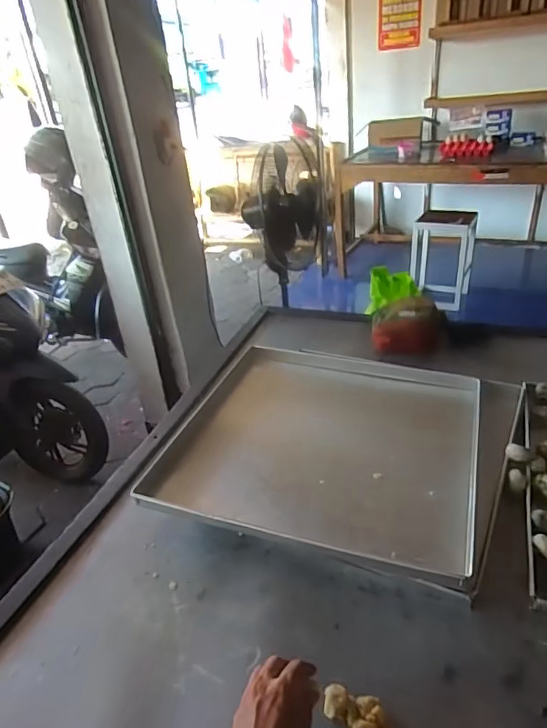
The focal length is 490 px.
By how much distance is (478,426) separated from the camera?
2.885 feet

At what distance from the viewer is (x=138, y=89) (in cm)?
148.9

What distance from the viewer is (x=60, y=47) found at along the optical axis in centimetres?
140.2

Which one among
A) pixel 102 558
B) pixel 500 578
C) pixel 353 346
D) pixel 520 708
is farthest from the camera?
pixel 353 346

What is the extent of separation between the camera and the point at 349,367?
1.09 metres

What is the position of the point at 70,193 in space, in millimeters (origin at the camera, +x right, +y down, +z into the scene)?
(-937, -786, 2300)

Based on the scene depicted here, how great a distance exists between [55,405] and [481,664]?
6.017ft

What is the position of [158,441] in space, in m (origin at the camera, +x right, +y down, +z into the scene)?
(-0.226, 0.153, 0.968)

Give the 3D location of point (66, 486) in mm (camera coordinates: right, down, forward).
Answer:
(-879, 522, 2088)

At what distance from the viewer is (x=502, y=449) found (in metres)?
0.80

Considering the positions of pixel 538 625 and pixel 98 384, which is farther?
pixel 98 384

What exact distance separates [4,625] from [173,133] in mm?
1460

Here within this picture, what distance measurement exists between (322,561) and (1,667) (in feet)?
1.43

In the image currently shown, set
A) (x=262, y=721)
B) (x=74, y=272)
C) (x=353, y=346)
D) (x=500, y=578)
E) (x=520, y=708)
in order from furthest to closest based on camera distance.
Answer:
1. (x=74, y=272)
2. (x=353, y=346)
3. (x=500, y=578)
4. (x=520, y=708)
5. (x=262, y=721)

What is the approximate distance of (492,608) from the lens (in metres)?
0.62

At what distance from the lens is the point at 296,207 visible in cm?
164.5

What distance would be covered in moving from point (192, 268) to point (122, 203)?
0.34m

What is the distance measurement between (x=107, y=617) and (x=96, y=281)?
214.6cm

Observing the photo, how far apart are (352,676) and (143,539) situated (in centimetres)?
35.9

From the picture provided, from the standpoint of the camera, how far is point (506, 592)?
0.64m

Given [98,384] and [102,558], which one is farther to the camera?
[98,384]

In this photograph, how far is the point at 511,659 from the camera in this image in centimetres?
56.6

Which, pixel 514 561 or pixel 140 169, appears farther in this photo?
pixel 140 169
